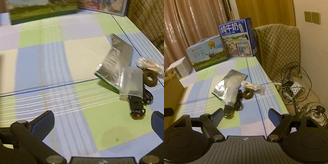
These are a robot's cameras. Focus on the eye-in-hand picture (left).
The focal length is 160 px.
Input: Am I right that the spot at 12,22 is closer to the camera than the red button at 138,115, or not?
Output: no
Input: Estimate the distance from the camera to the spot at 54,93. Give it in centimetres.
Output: 37cm from the camera.
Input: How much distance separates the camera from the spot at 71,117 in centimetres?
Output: About 33cm.
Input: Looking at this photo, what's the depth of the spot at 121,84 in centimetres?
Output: Somewhere near 36cm.
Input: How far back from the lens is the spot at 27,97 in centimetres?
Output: About 36cm.
